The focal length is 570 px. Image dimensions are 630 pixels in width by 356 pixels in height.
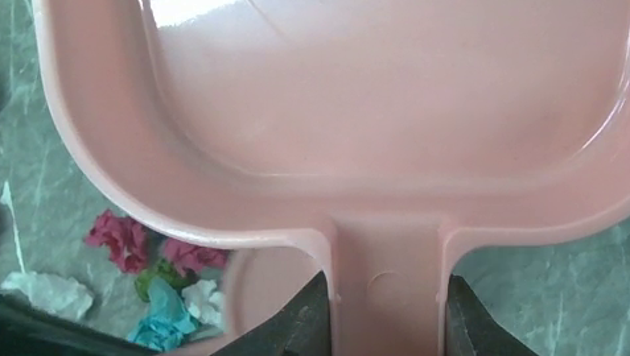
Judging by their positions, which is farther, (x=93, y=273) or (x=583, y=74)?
(x=93, y=273)

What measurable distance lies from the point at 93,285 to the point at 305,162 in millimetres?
380

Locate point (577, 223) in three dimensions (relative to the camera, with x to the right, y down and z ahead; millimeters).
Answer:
(56, 10, 115)

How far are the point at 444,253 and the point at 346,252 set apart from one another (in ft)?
0.069

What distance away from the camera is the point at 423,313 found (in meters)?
0.121

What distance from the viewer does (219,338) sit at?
0.436 metres

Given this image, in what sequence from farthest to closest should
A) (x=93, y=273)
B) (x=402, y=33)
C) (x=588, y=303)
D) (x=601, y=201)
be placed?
(x=93, y=273) → (x=588, y=303) → (x=402, y=33) → (x=601, y=201)

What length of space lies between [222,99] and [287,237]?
0.042 metres

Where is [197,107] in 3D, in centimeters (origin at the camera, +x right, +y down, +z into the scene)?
(-2.8, -1.7, 14.7)

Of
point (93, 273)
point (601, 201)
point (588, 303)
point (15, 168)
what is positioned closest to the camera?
point (601, 201)

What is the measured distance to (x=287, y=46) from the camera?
0.143 metres

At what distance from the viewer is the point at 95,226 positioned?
19.01 inches

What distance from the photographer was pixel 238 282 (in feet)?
1.439

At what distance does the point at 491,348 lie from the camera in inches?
3.47

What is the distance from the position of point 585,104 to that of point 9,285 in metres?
0.467

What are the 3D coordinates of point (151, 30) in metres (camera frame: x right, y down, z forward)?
(-0.037, -0.034, 0.145)

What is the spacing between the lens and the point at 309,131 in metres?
0.146

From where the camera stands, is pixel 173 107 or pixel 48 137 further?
pixel 48 137

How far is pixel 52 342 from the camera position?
0.218m

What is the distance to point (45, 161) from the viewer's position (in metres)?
0.518

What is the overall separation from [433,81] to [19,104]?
488 millimetres

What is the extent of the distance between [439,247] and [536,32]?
0.060 m

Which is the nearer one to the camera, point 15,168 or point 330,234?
point 330,234
